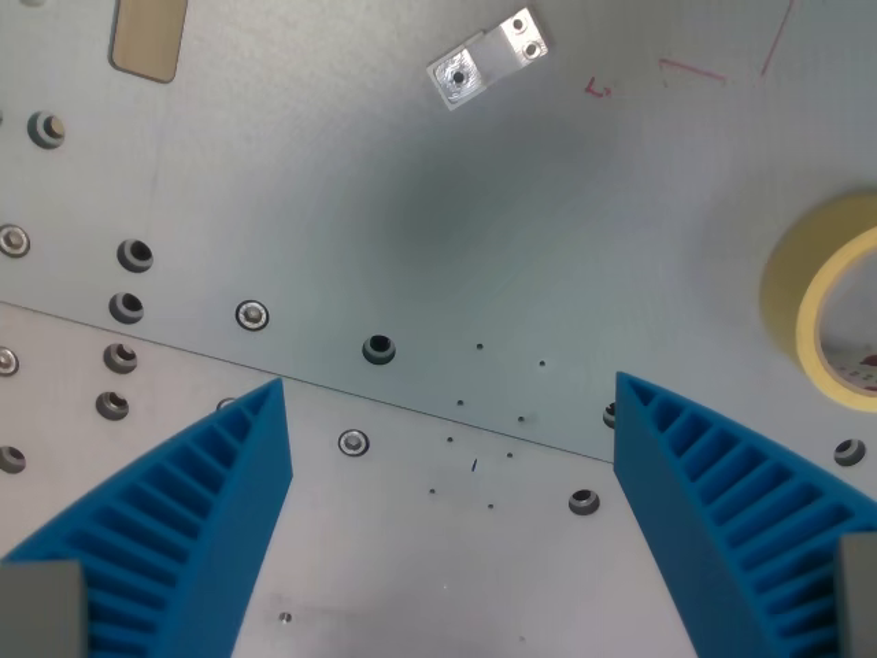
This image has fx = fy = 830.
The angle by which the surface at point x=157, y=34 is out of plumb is 88 degrees.
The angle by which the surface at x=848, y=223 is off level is 86 degrees.
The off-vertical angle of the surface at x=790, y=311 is 1 degree.
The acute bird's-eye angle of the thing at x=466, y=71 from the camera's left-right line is 30 degrees.
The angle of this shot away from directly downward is 23 degrees.
